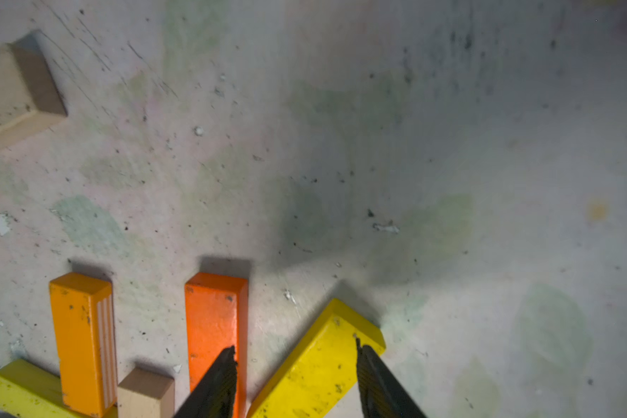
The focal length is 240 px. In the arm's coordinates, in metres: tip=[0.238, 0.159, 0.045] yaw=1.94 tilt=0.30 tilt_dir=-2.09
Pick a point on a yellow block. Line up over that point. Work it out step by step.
Yellow block: at (316, 368)
Going straight down, the gripper lands at: (303, 308)
Gap right in the image ~ 0.008 m
Gap up in the image ~ -0.023 m
Image right, in the arm's axes = (cos(yaw), sin(yaw)) = (cos(1.94), sin(1.94)) = (-0.361, 0.933)
Image up, in the arm's axes = (-sin(yaw), cos(yaw)) = (-0.933, -0.361)
Move = gap right * image right + gap up * image up = 0.008 * (-0.361, 0.933) + (-0.023) * (-0.933, -0.361) = (0.019, 0.016) m
New position = tip + move = (0.238, 0.159) + (0.019, 0.016) = (0.257, 0.175) m
Distance to move = sqrt(0.019**2 + 0.016**2) = 0.025 m
Lined up before moving (within 0.02 m)? 0.025 >= 0.02, so no
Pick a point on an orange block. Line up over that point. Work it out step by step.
Orange block: at (214, 316)
Going straight down, the gripper lands at: (303, 308)
Gap right in the image ~ -0.043 m
Gap up in the image ~ 0.000 m
Image right, in the arm's axes = (cos(yaw), sin(yaw)) = (cos(1.94), sin(1.94)) = (-0.361, 0.933)
Image up, in the arm's axes = (-sin(yaw), cos(yaw)) = (-0.933, -0.361)
Move = gap right * image right + gap up * image up = -0.043 * (-0.361, 0.933) + 0.000 * (-0.933, -0.361) = (0.016, -0.040) m
New position = tip + move = (0.238, 0.159) + (0.016, -0.040) = (0.254, 0.119) m
Distance to move = sqrt(0.016**2 + (-0.040)**2) = 0.043 m
Lined up before moving (within 0.02 m)? 0.043 >= 0.02, so no
